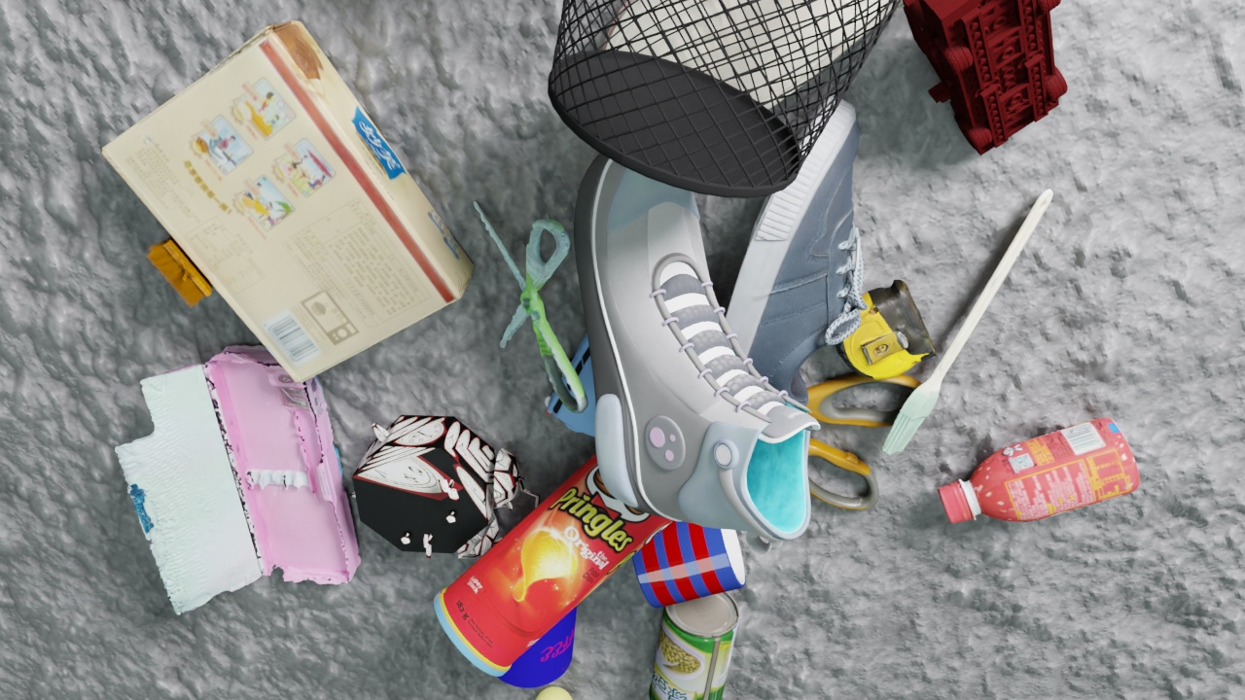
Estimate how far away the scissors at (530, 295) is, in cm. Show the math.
Edges: (537, 219), (575, 412)
Actual span parallel to the image plane ≈ 13.7 cm
Apparent span = √((575 - 537)² + (412 - 219)²) = 197 px
Focal length ≈ 890 px
Depth = focal length × actual span / apparent span = 890 × 13.7 / 197 = 61.9 cm
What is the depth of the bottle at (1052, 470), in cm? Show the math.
Edges: (942, 504), (1131, 448)
Actual span parallel to the image plane ≈ 15.2 cm
Apparent span = √((1131 - 942)² + (504 - 448)²) = 197 px
Depth = focal length × actual span / apparent span = 890 × 15.2 / 197 = 68.7 cm
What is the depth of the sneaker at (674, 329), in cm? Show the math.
Edges: (598, 158), (799, 534)
Actual span parallel to the image plane ≈ 26.3 cm
Apparent span = √((799 - 598)² + (534 - 158)²) = 426 px
Depth = focal length × actual span / apparent span = 890 × 26.3 / 426 = 54.9 cm
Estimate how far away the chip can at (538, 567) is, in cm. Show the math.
Edges: (456, 648), (619, 501)
Actual span parallel to the image plane ≈ 17.0 cm
Apparent span = √((619 - 456)² + (648 - 501)²) = 219 px
Depth = focal length × actual span / apparent span = 890 × 17.0 / 219 = 69.1 cm
